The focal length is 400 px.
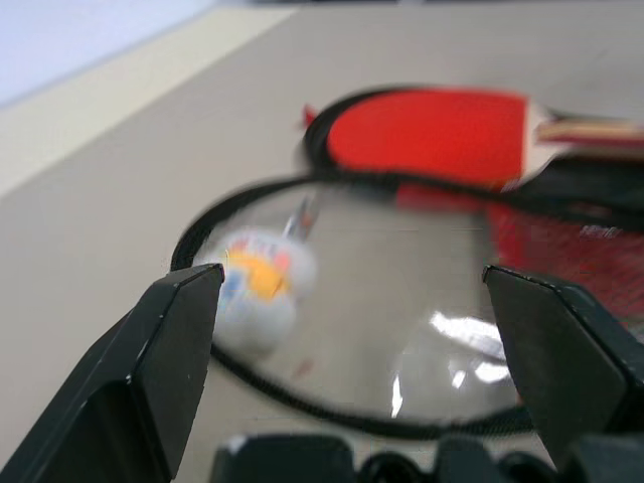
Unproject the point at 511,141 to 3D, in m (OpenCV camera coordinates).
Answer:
(0.137, -0.074, 0.290)

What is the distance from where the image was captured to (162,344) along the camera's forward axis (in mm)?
66

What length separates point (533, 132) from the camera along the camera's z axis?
296mm

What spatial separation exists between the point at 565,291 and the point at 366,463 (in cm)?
4.8

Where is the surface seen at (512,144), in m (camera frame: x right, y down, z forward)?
(0.136, -0.071, 0.287)

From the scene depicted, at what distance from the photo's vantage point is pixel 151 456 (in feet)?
0.212

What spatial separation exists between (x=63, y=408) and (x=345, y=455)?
0.040 metres

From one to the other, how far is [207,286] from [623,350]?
0.081 metres

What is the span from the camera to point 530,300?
3.25 inches

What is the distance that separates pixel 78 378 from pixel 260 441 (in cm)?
2.9

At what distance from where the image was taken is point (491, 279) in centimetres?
10.4

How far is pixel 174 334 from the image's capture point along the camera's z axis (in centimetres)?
7.1

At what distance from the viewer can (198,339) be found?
3.27 inches

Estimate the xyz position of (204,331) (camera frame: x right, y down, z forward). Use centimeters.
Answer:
(-2.6, 2.0, 8.8)

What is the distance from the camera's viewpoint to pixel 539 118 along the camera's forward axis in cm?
31.2

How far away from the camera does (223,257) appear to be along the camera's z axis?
0.194 metres
